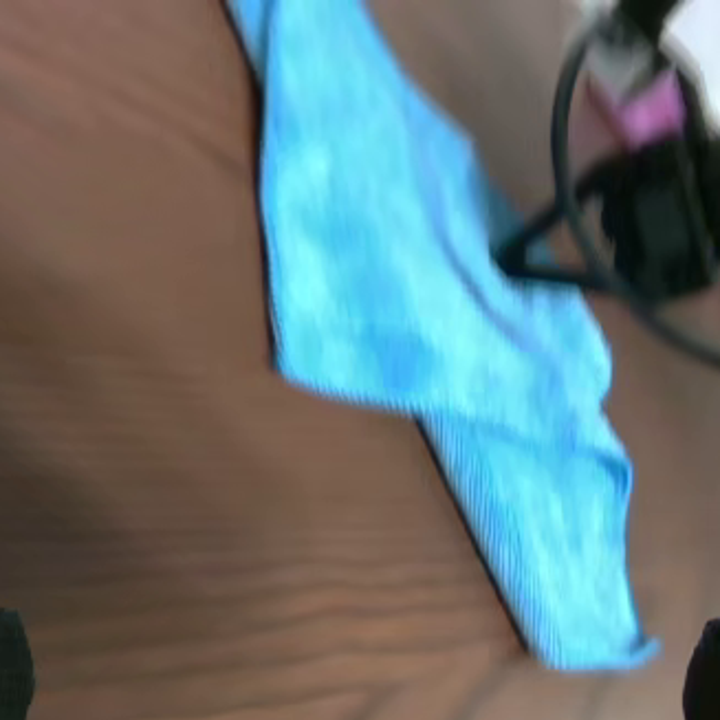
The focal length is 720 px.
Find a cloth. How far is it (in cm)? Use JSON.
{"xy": [439, 342], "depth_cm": 29.1}
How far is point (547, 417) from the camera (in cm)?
32.6
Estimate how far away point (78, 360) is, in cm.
18.6
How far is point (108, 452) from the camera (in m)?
0.183
